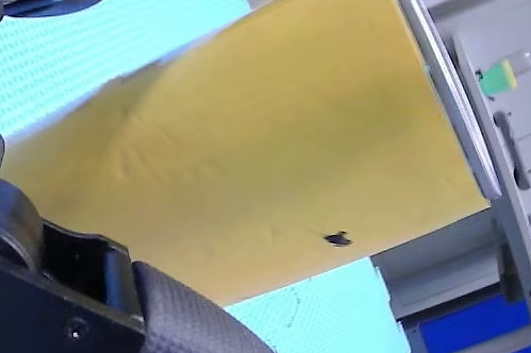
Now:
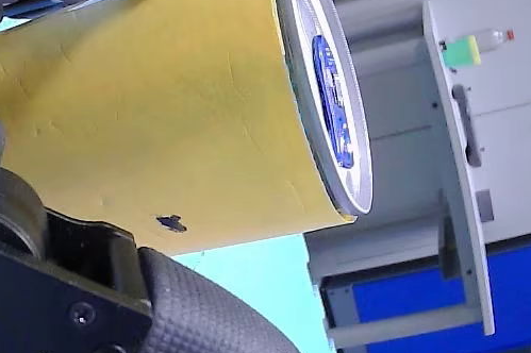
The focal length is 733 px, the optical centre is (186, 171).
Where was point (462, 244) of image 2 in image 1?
[522, 266]
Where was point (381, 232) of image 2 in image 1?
[442, 269]
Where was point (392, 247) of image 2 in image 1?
[454, 282]
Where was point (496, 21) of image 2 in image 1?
[526, 43]
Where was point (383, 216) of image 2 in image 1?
[444, 253]
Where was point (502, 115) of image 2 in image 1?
out of view
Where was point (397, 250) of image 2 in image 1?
[459, 284]
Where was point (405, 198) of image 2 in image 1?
[462, 232]
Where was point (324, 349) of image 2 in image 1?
out of view
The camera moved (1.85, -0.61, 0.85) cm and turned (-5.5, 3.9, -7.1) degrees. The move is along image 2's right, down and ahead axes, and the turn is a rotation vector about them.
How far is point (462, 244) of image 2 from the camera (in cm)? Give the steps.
Same point in image 1: (522, 266)
Lens distortion: too large to triangulate
Depth by eye ≈ 163.3 cm
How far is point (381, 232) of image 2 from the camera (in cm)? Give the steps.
Same point in image 1: (442, 269)
Lens distortion: too large to triangulate
Depth by eye ≈ 239.4 cm
